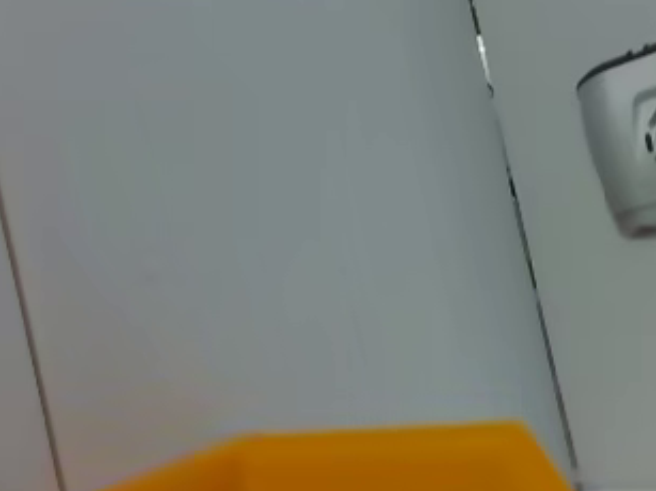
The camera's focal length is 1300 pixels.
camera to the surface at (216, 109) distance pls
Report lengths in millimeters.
709 mm
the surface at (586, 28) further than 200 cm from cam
no
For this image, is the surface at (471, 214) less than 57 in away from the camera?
yes
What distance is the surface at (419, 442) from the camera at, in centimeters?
58.6 cm
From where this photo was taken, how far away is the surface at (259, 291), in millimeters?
716 mm
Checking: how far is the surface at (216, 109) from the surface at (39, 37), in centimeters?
11.5 cm
